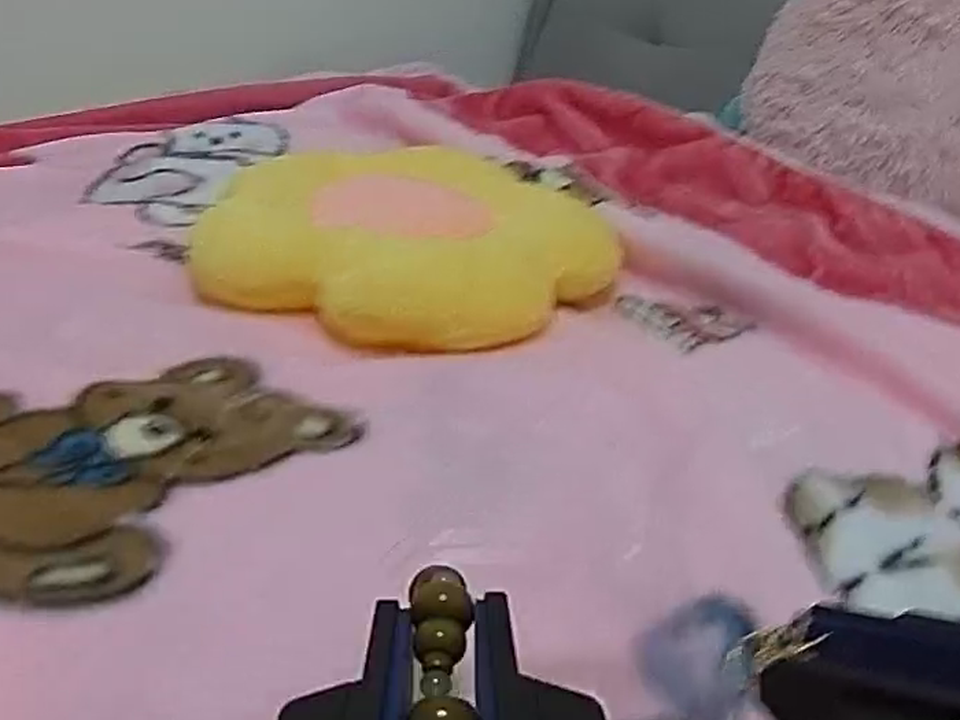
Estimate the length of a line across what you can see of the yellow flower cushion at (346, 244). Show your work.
True size: about 32.0 cm
Edge pixels: (190, 238), (620, 256)
Size in pixels = sqrt((620 - 190)^2 + (256 - 238)^2) = 430 px
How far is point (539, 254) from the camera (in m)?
0.58
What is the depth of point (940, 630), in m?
0.16
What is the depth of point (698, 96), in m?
1.07
